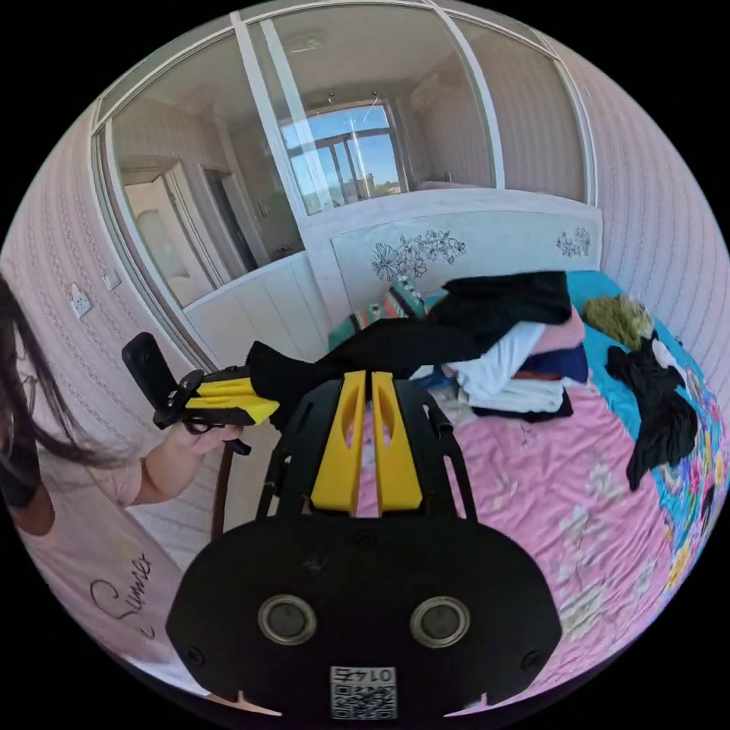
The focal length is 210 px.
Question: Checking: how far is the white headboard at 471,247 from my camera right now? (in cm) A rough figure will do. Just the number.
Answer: 92

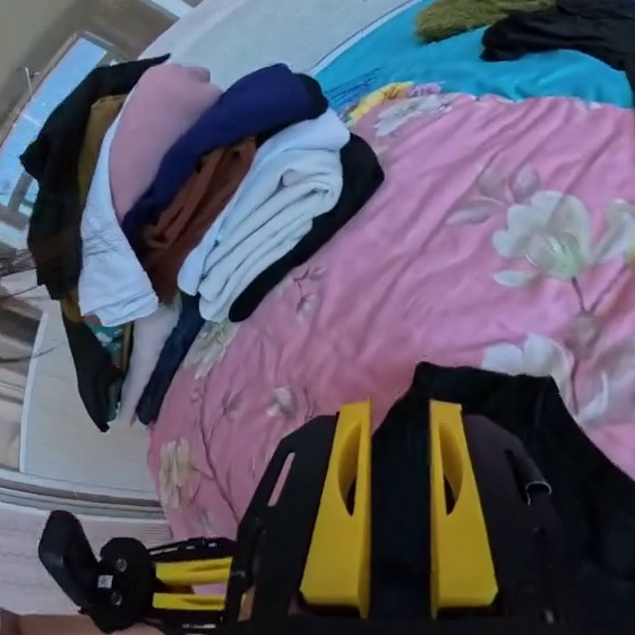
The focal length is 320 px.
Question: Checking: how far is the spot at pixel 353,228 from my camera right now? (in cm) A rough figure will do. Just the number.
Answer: 40

